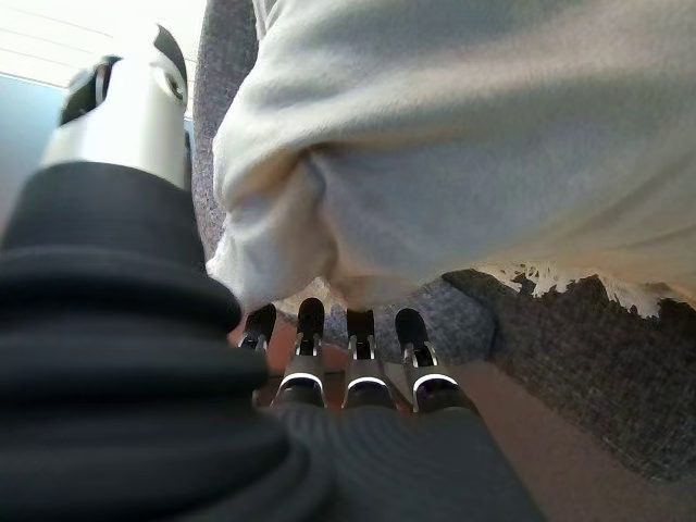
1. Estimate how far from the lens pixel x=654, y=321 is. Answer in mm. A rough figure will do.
Approx. 280 mm
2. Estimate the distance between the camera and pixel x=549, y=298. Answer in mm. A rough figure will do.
Approx. 356 mm
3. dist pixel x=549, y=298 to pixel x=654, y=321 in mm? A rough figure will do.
Approx. 83 mm
